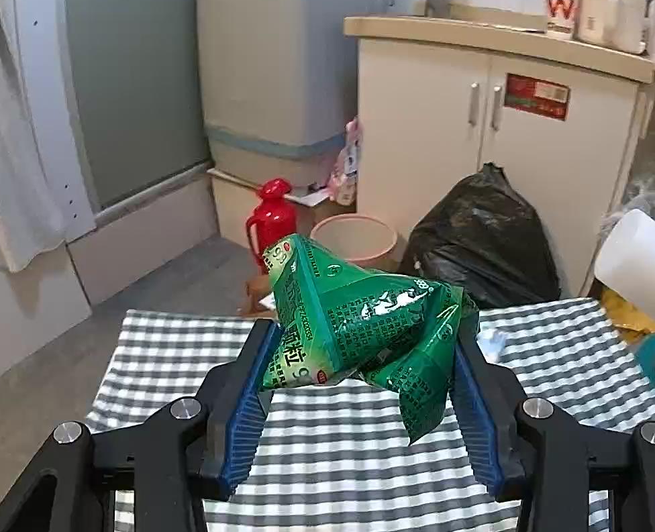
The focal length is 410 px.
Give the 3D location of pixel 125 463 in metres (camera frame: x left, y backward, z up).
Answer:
(0.041, -0.069, -0.040)

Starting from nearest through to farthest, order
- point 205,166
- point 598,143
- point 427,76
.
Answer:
point 598,143, point 427,76, point 205,166

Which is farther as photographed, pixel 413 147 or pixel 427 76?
pixel 413 147

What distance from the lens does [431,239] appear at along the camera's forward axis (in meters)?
0.940

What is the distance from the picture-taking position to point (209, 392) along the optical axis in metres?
0.091

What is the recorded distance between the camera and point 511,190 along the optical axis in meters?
0.832

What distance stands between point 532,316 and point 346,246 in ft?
2.571

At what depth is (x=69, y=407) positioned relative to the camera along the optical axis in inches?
36.54

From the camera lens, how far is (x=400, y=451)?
32.3 cm

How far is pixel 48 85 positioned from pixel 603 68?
133.4 centimetres

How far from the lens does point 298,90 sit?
3.329 ft

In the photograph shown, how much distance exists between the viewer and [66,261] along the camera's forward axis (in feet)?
3.523

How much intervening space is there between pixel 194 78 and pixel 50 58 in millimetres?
517

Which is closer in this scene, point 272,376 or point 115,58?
point 272,376

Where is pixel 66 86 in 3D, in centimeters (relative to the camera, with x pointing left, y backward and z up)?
(74.3, -90.9, 47.4)

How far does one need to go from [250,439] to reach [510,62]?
0.907 m

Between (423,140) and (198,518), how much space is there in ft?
3.342

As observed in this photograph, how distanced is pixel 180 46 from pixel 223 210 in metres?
0.609

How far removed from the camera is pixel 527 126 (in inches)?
31.44

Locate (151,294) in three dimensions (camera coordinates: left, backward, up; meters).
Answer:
(0.589, -1.299, -0.103)

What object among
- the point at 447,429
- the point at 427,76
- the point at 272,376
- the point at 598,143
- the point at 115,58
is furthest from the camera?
the point at 115,58

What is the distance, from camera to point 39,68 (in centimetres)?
80.7

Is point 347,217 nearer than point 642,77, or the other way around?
point 642,77
